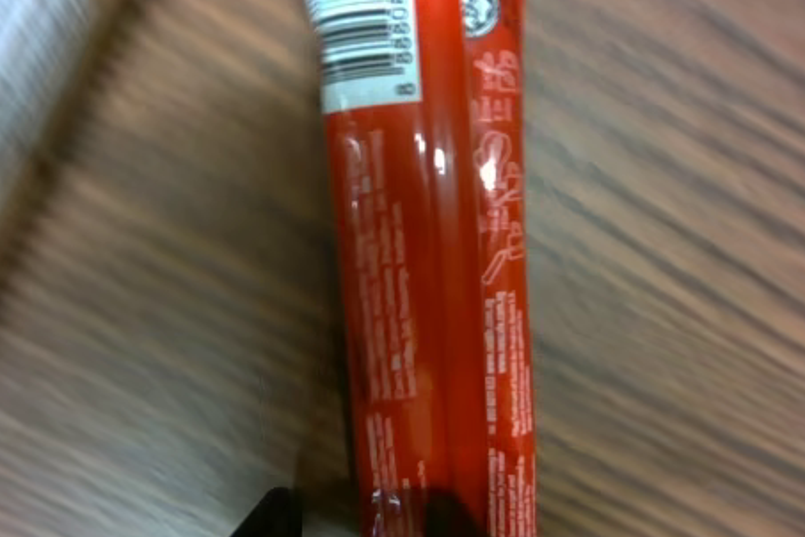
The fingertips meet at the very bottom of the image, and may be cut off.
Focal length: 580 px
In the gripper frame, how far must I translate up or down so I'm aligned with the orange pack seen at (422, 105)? up by 6.3 cm
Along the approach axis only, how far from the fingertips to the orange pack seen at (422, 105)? 1.5 cm
